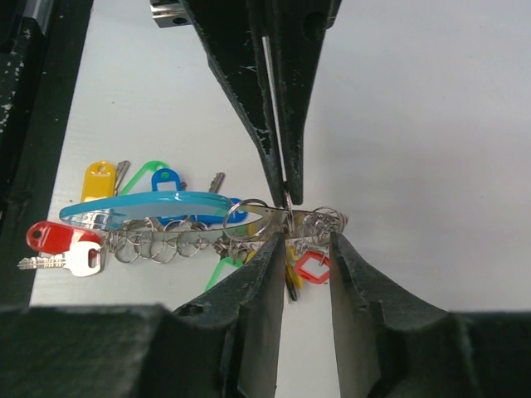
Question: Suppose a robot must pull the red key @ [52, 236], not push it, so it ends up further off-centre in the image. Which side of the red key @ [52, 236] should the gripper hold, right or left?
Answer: Left

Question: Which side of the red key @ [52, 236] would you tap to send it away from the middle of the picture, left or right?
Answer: Right

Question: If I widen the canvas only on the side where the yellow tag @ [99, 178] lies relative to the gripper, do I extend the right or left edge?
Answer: Left

